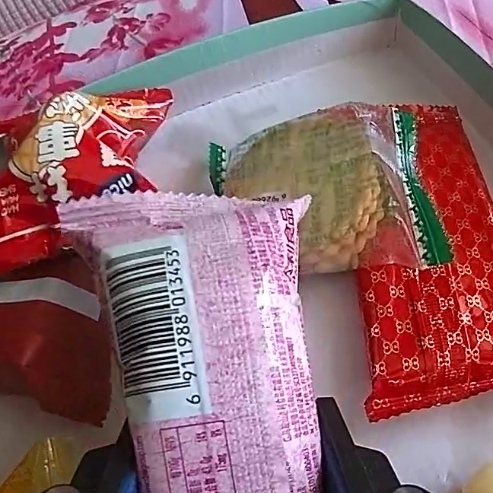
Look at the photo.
the barcode estimated length	1.5 inches
front-most of the barcode, the red patterned packet at pixel 449,332	The barcode
farther from lens, the biscuit packet at pixel 348,156 or the pink snack packet at pixel 195,276	The biscuit packet
